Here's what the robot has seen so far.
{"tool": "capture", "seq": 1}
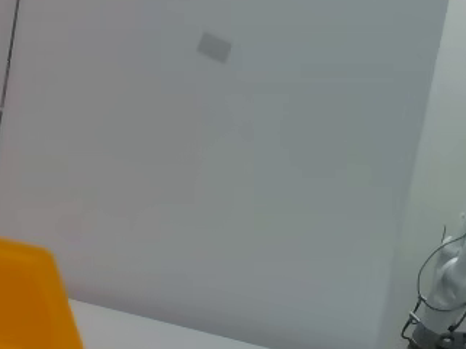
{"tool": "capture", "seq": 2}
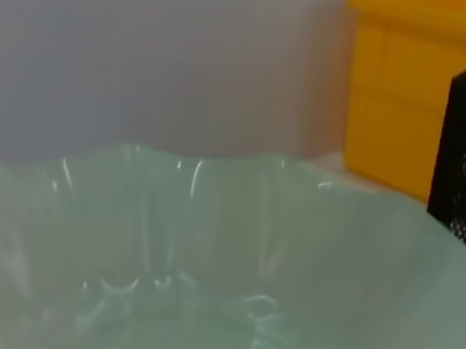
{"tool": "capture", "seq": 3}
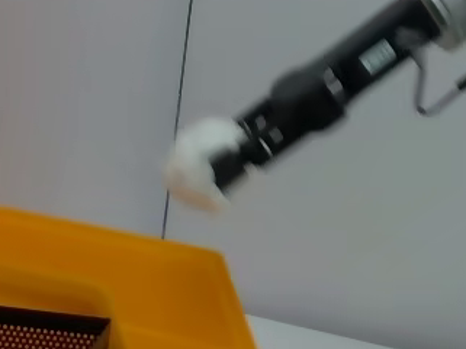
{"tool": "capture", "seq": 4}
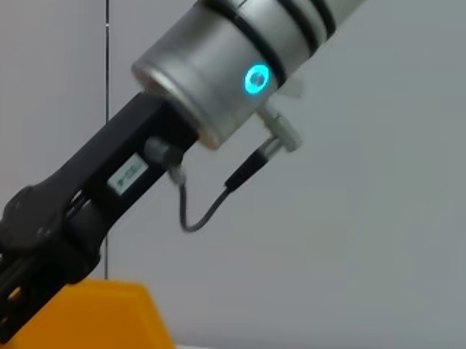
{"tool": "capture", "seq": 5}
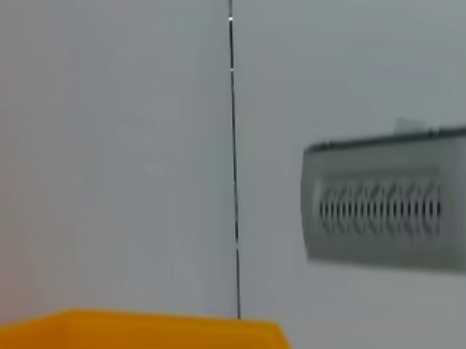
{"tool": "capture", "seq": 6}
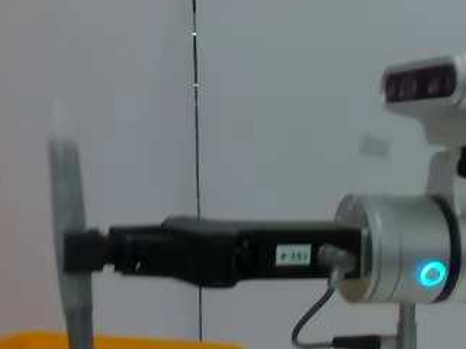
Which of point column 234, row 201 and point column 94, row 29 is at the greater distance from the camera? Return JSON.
{"value": "point column 234, row 201"}
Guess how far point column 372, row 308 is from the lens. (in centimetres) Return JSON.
{"value_cm": 88.4}
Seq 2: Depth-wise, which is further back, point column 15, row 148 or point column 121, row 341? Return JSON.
{"value": "point column 15, row 148"}
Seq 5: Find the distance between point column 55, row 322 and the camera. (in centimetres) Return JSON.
{"value_cm": 66.9}
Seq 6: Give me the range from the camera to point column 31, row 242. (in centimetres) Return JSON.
{"value_cm": 70.7}
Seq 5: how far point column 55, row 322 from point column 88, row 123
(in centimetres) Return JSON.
{"value_cm": 17.4}
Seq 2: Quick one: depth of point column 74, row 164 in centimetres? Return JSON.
{"value_cm": 39.9}
